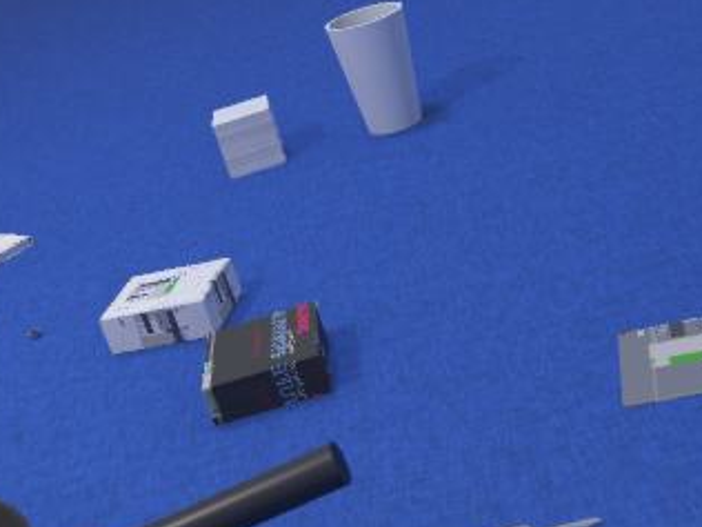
is pixel (356, 41) nearer to camera compared to the box @ (172, 305)
Reply YES or NO.
NO

Let me know the depth of pixel (145, 283).
40.9 inches

Which lies at a shorter distance from the camera: pixel (207, 330) or pixel (38, 141)?
Pixel (207, 330)

Let me know whether pixel (505, 432) is farther from the camera than 20 inches. Reply YES or NO.
YES

I need the actual distance from the box @ (172, 305) to pixel (356, 41), not the on-screen one.
15.6 inches

Okay, pixel (534, 256) versus pixel (265, 158): which one's closer to the camera?
Pixel (534, 256)

